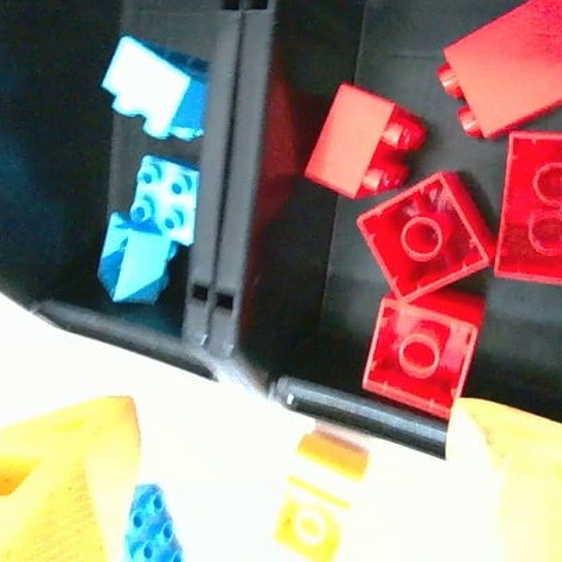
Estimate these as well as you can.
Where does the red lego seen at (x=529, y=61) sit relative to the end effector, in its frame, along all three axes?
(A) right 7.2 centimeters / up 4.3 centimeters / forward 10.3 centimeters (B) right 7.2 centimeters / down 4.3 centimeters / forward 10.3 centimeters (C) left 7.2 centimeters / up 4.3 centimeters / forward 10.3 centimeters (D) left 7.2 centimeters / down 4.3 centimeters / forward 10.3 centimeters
(A)
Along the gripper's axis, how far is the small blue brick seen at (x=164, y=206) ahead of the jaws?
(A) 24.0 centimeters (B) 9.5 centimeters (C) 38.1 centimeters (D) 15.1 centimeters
(D)
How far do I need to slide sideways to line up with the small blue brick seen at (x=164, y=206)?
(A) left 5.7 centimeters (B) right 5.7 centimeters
(A)
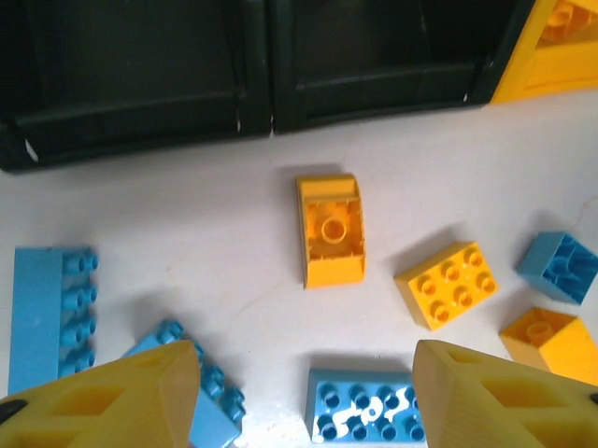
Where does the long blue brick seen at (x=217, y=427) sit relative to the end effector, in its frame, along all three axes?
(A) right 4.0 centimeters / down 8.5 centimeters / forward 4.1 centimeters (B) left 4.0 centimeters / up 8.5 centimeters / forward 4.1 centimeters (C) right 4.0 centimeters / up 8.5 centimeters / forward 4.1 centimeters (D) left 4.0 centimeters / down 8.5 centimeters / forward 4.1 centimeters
(D)
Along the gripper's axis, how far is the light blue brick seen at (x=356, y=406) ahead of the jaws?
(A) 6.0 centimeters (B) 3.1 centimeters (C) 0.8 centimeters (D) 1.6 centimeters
(A)
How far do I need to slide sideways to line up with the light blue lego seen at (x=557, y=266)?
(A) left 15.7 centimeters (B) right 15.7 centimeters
(B)
